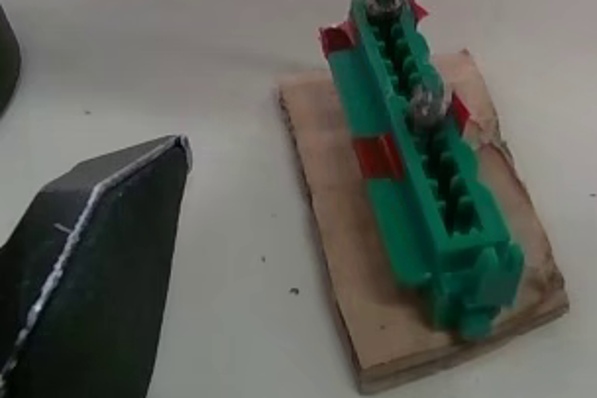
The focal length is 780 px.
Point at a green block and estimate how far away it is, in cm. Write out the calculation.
Position in the image: (454, 253)
Opposite edges: (367, 192), (467, 146)
Apparent size = √((467 - 367)² + (192 - 146)²) = 110 px
Real size ≈ 1.3 cm
Depth = focal length × real size / apparent size = 780 × 1.3 / 110 = 9.2 cm
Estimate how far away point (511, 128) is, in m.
0.116
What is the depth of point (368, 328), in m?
0.091
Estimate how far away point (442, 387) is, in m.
0.089
